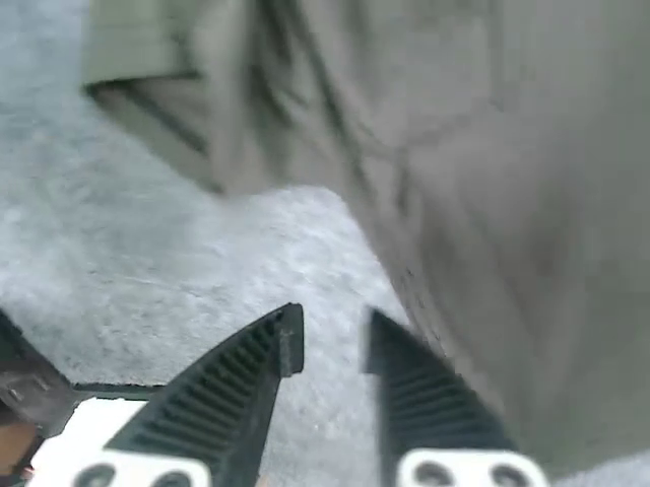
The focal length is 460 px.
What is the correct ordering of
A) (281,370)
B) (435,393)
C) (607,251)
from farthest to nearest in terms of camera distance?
(607,251), (281,370), (435,393)

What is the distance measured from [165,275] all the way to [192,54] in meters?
0.093

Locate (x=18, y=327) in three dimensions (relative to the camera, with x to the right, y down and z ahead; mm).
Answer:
(-147, 39, 213)

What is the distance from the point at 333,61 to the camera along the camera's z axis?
0.543 feet

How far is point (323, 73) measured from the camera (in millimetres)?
167

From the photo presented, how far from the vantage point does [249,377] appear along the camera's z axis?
0.327 feet

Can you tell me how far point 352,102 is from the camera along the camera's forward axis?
0.563ft

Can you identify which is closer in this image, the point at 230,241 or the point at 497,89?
the point at 497,89

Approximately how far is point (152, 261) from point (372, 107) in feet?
0.372

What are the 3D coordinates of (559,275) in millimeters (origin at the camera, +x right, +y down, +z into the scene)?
(97, 14, 198)

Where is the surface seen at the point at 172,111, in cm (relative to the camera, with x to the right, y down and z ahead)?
(-6.1, -5.0, 17.3)

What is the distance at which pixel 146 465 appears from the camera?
0.071 metres

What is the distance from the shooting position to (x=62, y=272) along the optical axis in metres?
0.201

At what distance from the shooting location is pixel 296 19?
0.525 feet

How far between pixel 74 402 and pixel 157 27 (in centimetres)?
18.3

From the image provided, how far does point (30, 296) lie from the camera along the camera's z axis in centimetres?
20.6

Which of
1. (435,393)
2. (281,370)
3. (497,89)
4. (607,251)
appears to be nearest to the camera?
(435,393)

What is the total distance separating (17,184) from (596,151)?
0.753 feet

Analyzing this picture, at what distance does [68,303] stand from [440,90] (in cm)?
18.4

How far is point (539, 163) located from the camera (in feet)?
0.594

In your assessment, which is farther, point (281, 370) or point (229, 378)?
point (281, 370)

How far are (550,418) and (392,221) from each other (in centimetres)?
12.7

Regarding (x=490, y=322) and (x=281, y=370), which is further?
(x=490, y=322)
